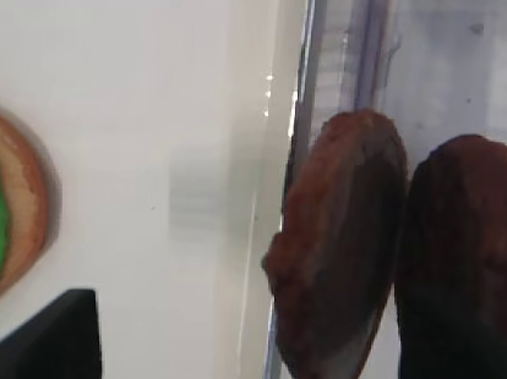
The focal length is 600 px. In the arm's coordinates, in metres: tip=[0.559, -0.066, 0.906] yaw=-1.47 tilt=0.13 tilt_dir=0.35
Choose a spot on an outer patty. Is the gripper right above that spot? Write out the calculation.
Outer patty: pixel (475, 237)
Spot straight below the gripper: (258, 196)
Offset right in the image ≈ 0.057 m
Offset up in the image ≈ 0.008 m (measured parallel to the ground, though from here the point appears below the landing spot)
Image right, in the arm's axes = (cos(yaw), sin(yaw)) = (cos(-1.47), sin(-1.47)) = (0.101, -0.995)
Image up, in the arm's axes = (-sin(yaw), cos(yaw)) = (0.995, 0.101)
Move = offset right · image right + offset up · image up = 0.057 · (0.101, -0.995) + 0.008 · (0.995, 0.101) = (0.014, -0.056) m
Target = tip + move = (0.559, -0.066) + (0.014, -0.056) = (0.573, -0.122) m
Length of the move = √(0.014² + (-0.056)²) = 0.058 m
Lined up (within 0.02 m)? 0.058 ≥ 0.02, so no
